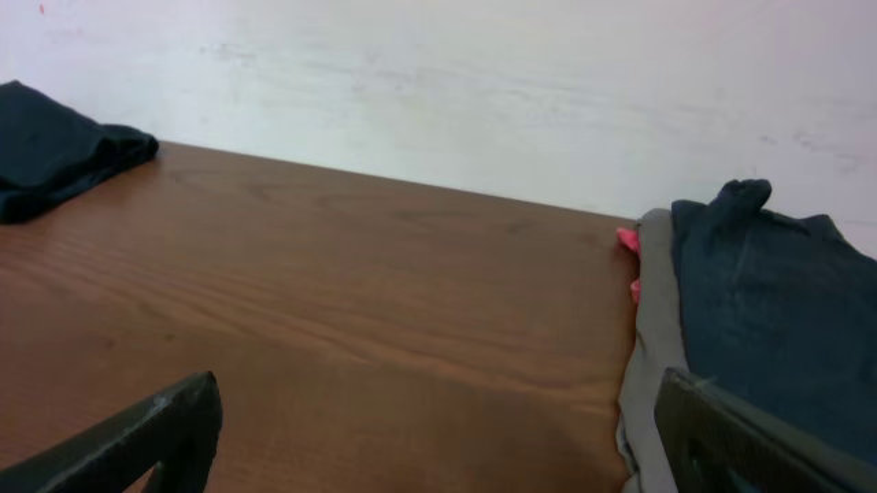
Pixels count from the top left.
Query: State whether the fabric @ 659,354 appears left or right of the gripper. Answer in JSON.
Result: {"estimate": "right"}
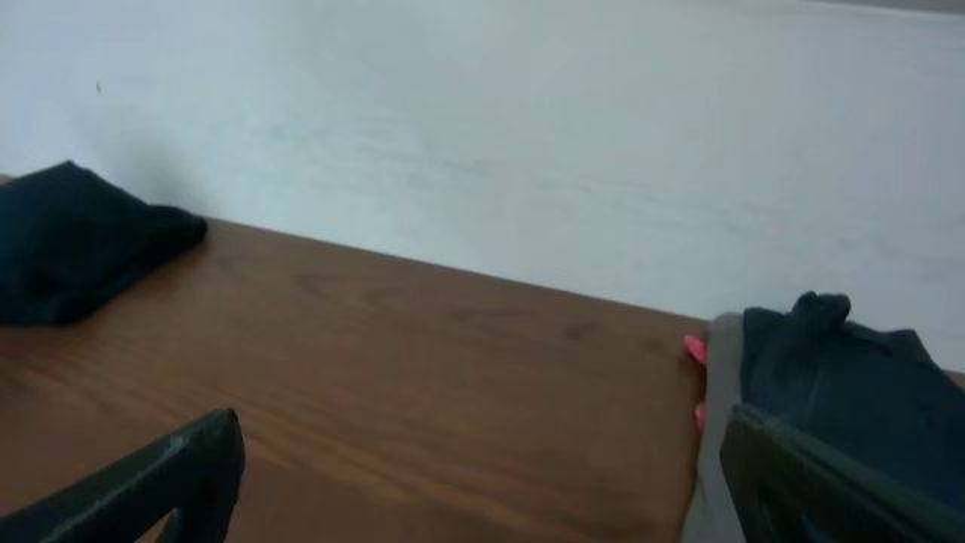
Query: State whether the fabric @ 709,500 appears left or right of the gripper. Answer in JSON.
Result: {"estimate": "right"}
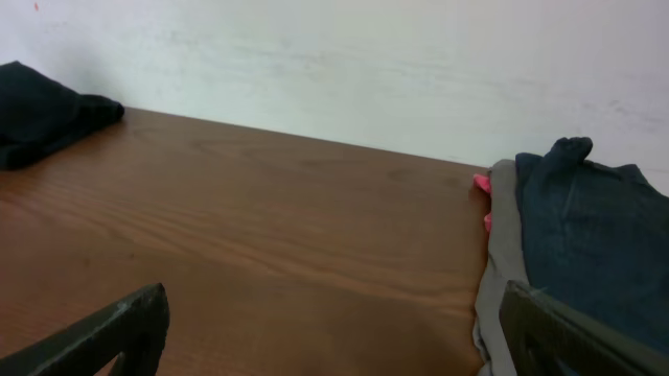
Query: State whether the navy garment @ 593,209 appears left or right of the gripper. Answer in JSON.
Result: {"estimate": "right"}
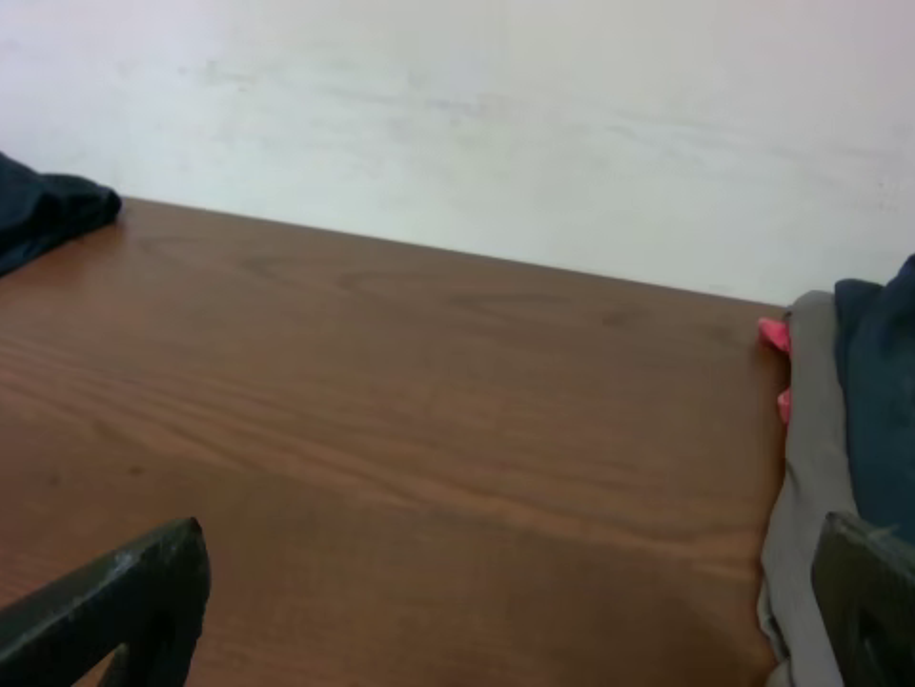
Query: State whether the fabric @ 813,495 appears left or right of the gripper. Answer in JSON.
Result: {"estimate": "right"}
